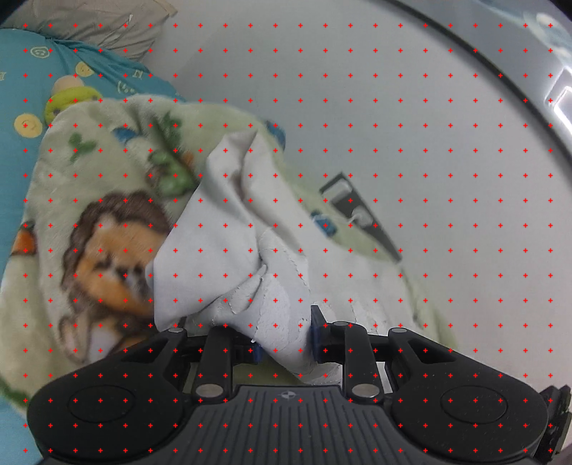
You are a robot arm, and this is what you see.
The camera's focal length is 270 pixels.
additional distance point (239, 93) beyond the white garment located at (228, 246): 64.9 cm
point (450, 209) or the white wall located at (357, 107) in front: Point (450, 209)
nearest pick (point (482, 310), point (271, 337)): Point (271, 337)
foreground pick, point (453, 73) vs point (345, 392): Point (345, 392)
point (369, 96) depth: 56.7 cm
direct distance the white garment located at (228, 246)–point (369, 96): 63.3 cm
